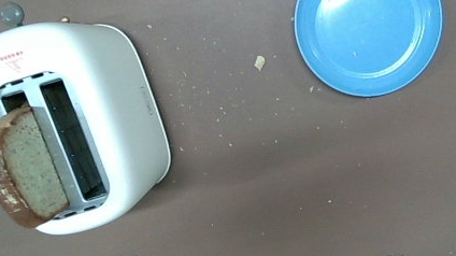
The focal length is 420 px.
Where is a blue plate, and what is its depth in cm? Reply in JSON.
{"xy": [369, 11], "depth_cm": 56.6}
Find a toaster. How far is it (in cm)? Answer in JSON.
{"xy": [77, 73], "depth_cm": 41.6}
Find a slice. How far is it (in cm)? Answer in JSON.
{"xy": [15, 159], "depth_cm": 37.1}
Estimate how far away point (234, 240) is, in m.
0.616
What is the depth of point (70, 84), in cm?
41.7
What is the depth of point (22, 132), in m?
0.395
